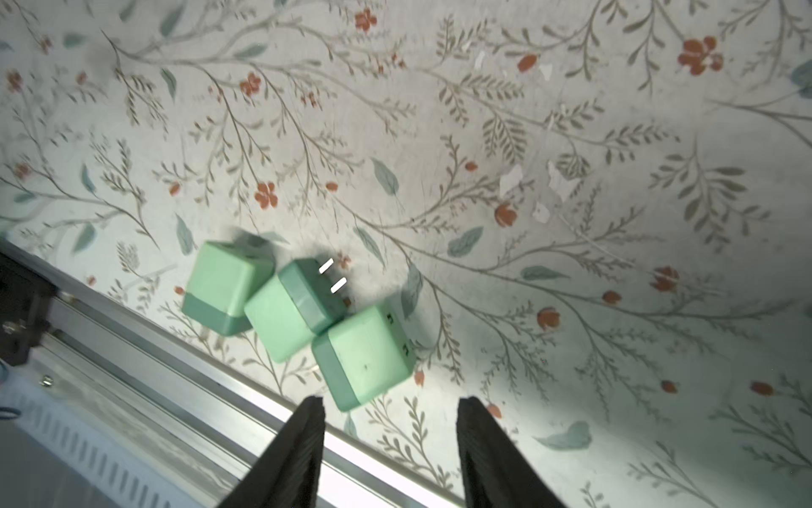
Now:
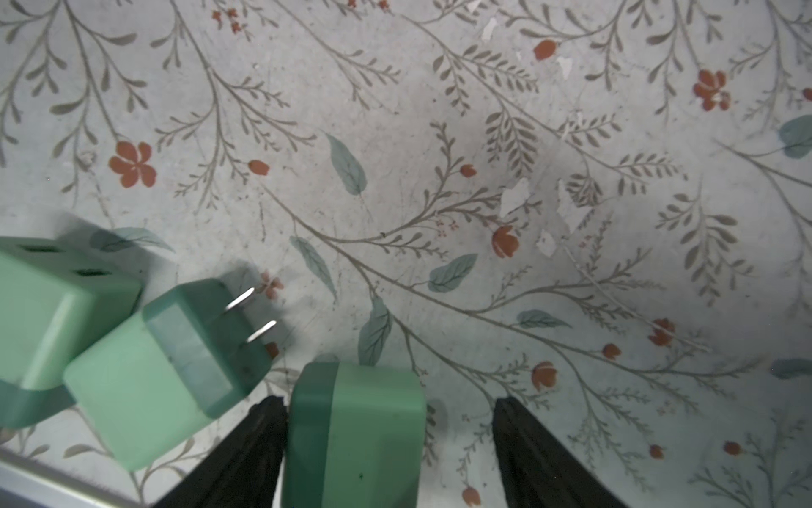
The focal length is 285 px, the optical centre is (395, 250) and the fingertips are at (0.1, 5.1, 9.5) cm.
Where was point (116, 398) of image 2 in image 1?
[267, 321]
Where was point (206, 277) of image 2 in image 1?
[307, 257]
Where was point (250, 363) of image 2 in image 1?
[332, 303]
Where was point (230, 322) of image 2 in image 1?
[321, 281]
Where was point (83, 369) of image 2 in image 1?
[252, 306]
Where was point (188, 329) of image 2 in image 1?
[299, 282]
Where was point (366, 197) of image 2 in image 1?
[399, 196]
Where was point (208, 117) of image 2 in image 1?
[302, 160]
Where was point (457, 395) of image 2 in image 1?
[475, 333]
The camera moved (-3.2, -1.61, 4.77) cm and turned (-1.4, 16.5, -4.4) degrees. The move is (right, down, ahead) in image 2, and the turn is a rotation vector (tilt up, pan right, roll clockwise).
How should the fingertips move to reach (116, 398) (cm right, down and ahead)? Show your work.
Match in image 1: (267, 321)
Lens distortion: small
Corrected for the turn = (267, 321) rotated by (1.4, -16.5, 4.4) degrees = (145, 312)
Disparity in y = 312 − 398 = -86 px
Pixels from centre = 312 − 250 = 62 px
Depth = (focal length × move down − pixels from centre × move ahead) ÷ disparity = (285 × (-1.61) − 62 × 4.77) ÷ (-86) = (-458.85 − 295.74) ÷ (-86) = -754.59 ÷ (-86) = 8.8 cm
Right of the camera ≈ -8.6 cm
Down from the camera ≈ 4.3 cm
Offset = (right, down, depth) − fingertips = (-8.6, 4.3, 8.8) − (0.1, 5.1, 9.5) = (-8.7, -0.8, -0.7) cm
Between the fingers? no
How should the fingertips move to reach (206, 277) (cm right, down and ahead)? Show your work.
Match in image 1: (307, 257)
Lens distortion: small
Corrected for the turn = (307, 257) rotated by (1.4, -16.5, 4.4) degrees = (205, 239)
Disparity in y = 239 − 277 = -38 px
Pixels from centre = 239 − 250 = -11 px
Depth = (focal length × move down − pixels from centre × move ahead) ÷ disparity = (285 × (-1.61) − (-11) × 4.77) ÷ (-38) = (-458.85 − (-52.47)) ÷ (-38) = -406.38 ÷ (-38) = 10.7 cm
Right of the camera = (x − centre x) × depth ÷ focal length = (206 − 395) × 10.7 ÷ 285 = -7.1 cm
Down from the camera = (y − centre y) × depth ÷ focal length = (277 − 250) × 10.7 ÷ 285 = 1.0 cm
Offset = (right, down, depth) − fingertips = (-7.1, 1.0, 10.7) − (0.1, 5.1, 9.5) = (-7.2, -4.1, 1.2) cm
Between the fingers? no
